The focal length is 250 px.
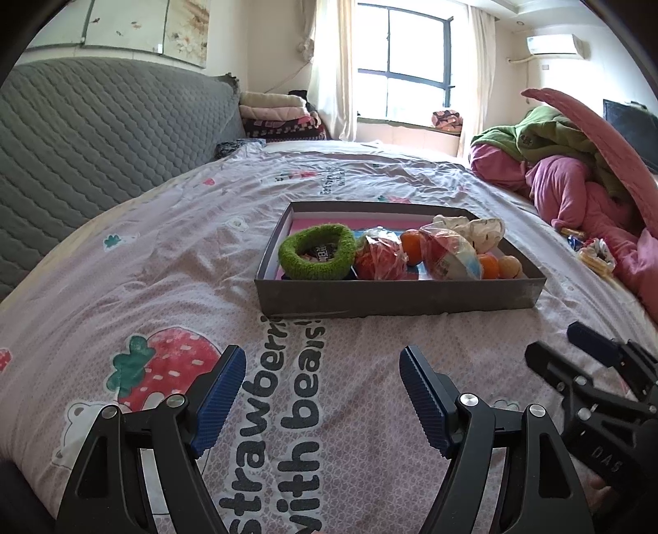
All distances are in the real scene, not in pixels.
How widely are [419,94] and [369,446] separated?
388.2 cm

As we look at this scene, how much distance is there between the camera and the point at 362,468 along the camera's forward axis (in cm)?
11.1

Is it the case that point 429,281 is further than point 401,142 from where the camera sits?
No

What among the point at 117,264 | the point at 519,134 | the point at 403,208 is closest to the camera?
the point at 117,264

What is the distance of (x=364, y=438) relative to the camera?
127mm

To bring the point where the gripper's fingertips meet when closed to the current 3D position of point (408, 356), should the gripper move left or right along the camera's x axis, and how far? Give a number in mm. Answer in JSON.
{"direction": "right", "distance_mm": 37}

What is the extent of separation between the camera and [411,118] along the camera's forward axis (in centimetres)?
268.5

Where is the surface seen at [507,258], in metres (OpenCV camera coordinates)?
(0.208, -0.027, 0.235)

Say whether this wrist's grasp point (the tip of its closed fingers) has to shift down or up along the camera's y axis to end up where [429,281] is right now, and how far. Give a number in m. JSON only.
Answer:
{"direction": "up", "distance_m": 0.035}

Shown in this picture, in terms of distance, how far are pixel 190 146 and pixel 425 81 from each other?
3.345 m

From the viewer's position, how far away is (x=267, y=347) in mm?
178

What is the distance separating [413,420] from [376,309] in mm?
99

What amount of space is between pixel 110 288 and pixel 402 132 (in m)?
3.043

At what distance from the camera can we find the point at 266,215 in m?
0.393

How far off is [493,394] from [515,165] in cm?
98.4

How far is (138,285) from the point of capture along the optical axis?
236 millimetres

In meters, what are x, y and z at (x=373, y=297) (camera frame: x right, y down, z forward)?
(0.039, 0.013, 0.204)

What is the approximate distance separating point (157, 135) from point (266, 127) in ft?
3.759

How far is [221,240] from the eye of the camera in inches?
12.53

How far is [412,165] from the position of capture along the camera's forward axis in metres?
0.800

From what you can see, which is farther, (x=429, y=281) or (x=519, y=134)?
(x=519, y=134)

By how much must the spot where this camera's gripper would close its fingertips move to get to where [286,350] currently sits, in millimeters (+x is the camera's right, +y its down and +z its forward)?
(-28, 15, 48)

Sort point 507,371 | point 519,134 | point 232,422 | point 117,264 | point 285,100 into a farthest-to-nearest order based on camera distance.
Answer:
point 285,100 > point 519,134 > point 117,264 > point 507,371 > point 232,422

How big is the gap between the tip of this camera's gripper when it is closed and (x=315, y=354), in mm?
49

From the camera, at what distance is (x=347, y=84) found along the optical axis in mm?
2033

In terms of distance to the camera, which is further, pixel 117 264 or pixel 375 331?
pixel 117 264

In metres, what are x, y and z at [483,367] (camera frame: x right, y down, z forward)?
(0.121, 0.066, 0.158)
